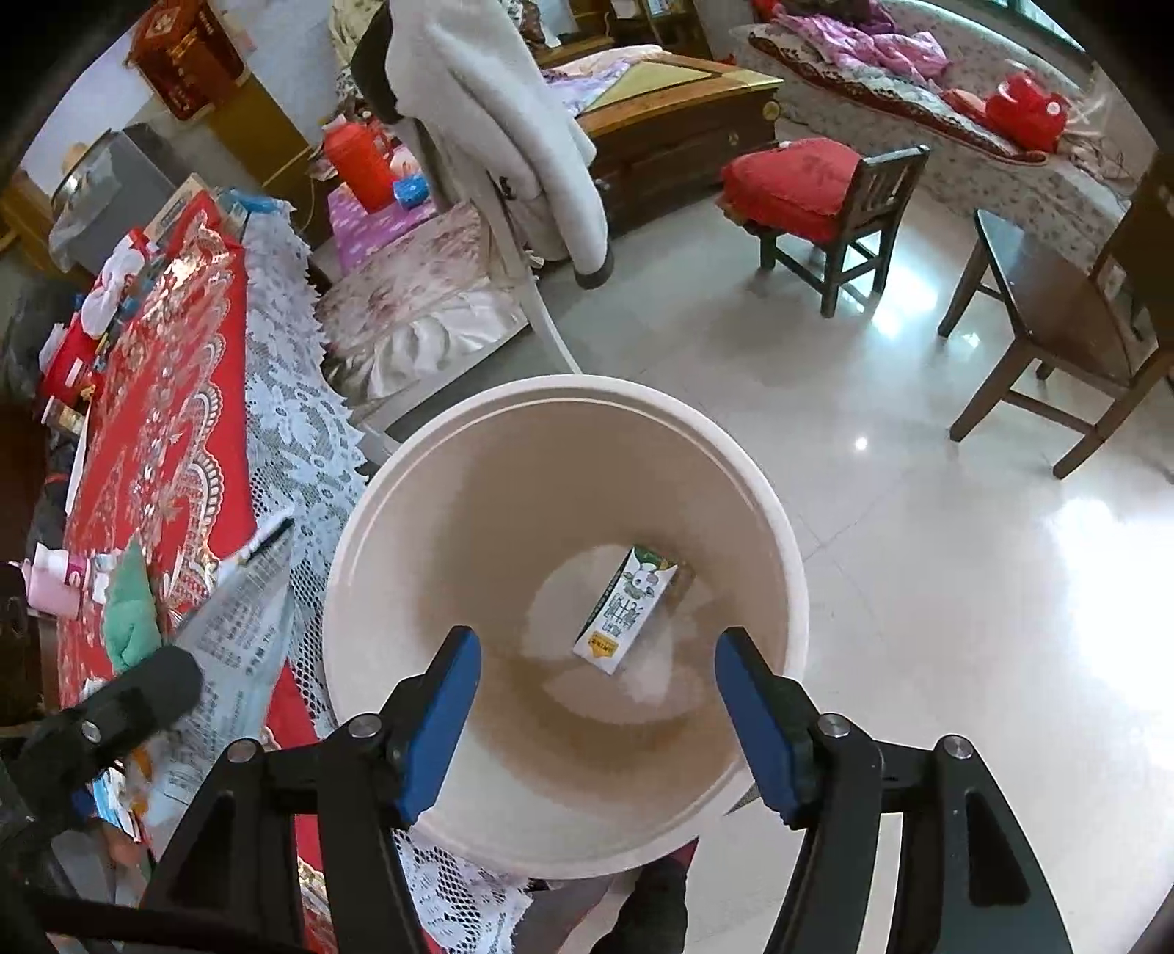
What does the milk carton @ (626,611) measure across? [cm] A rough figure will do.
about 5 cm
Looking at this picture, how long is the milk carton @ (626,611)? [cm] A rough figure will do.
about 12 cm
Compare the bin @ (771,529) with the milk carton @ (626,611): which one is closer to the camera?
the bin
